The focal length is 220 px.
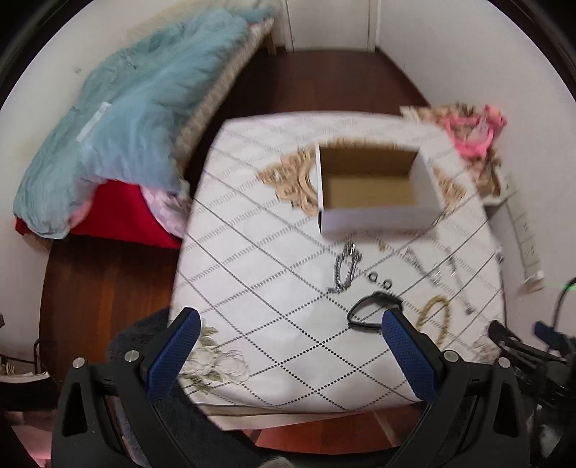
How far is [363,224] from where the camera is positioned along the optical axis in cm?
30.0

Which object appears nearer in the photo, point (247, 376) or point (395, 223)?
point (247, 376)

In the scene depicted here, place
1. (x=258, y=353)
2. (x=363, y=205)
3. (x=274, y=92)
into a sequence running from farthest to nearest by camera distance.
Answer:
(x=274, y=92) > (x=363, y=205) > (x=258, y=353)

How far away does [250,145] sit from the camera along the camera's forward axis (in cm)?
42.2

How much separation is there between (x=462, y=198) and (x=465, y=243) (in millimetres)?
98

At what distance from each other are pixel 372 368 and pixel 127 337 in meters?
0.38

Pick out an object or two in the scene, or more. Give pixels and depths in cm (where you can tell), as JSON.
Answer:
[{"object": "blue duvet", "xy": [126, 119], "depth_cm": 32.3}, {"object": "beaded bracelet", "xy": [436, 317]}, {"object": "diamond-patterned table", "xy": [259, 288], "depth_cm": 30.9}, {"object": "silver chain bracelet", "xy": [346, 268]}, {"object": "black band", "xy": [371, 313]}, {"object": "open cardboard box", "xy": [371, 187], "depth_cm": 34.8}]

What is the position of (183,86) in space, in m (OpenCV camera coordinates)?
(-0.286, -0.426, 0.431)

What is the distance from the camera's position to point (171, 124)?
40.0 cm

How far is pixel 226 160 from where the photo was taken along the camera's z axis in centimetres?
41.4

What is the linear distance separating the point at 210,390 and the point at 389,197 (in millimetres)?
410

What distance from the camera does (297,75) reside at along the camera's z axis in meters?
1.32

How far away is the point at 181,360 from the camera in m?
0.08

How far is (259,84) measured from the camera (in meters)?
1.31

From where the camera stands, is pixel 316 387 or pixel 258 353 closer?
pixel 316 387

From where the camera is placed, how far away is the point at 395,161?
0.32 meters

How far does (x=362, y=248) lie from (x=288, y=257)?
110 mm

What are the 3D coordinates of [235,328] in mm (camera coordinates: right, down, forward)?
(-76, 118, 290)
